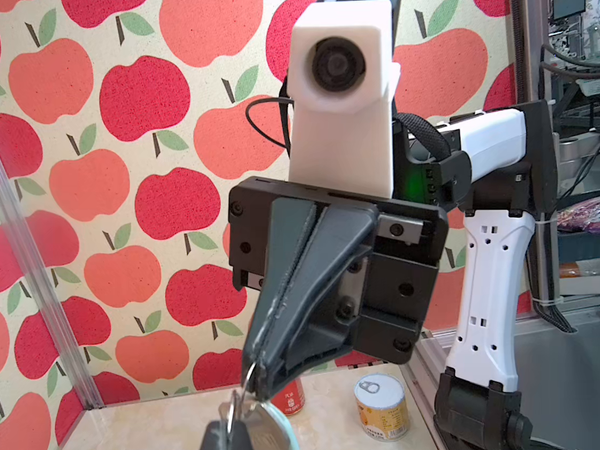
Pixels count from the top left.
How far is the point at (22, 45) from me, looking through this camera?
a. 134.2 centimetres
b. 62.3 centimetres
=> b
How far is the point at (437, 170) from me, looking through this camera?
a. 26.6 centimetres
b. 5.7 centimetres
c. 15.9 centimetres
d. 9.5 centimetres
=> a
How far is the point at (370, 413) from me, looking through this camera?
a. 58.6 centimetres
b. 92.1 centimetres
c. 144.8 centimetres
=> a
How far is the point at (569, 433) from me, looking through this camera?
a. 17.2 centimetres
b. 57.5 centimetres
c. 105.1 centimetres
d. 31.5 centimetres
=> b
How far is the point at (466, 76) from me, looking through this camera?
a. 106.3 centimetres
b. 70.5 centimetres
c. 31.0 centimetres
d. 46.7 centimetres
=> b
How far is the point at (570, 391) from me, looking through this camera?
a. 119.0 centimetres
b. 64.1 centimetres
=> b
